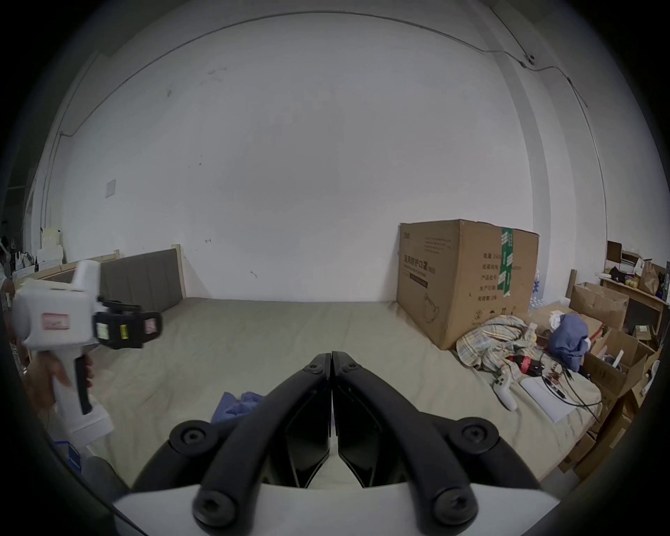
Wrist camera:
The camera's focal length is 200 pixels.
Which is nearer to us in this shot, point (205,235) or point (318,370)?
Point (318,370)

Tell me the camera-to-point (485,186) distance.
44.6 inches

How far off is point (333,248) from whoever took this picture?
46.7 inches

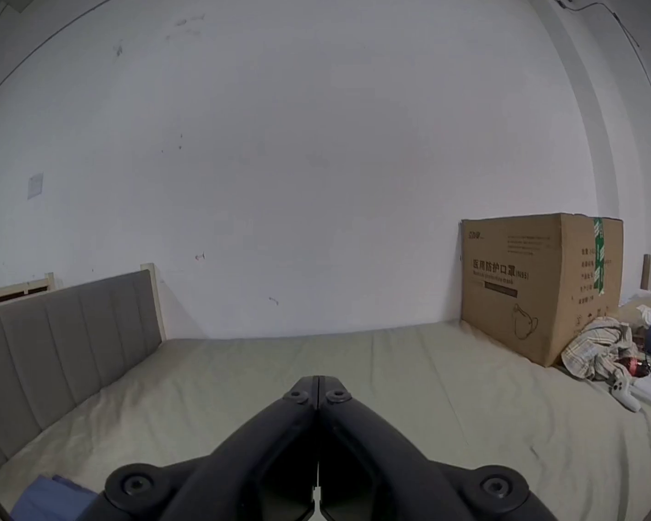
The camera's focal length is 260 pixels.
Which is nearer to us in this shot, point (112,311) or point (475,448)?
Point (475,448)

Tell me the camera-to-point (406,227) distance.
45.3 inches

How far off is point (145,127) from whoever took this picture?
40.2 inches

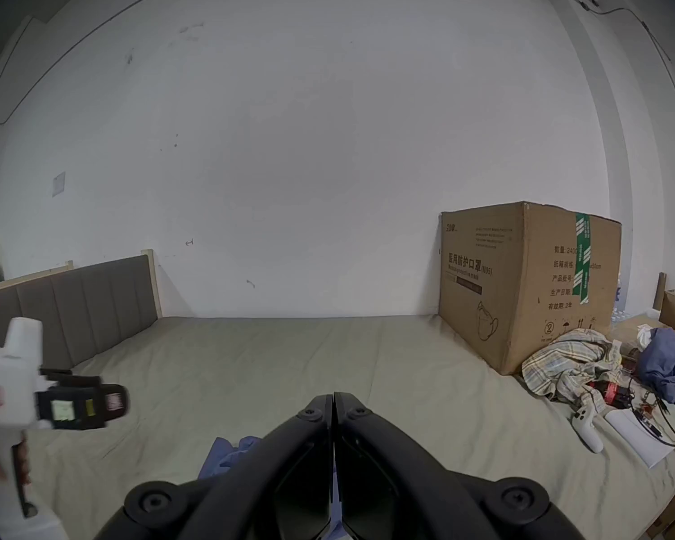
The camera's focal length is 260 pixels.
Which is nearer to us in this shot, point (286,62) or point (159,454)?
Point (159,454)

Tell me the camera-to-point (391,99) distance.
41.3 inches

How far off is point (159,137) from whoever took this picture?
42.7 inches

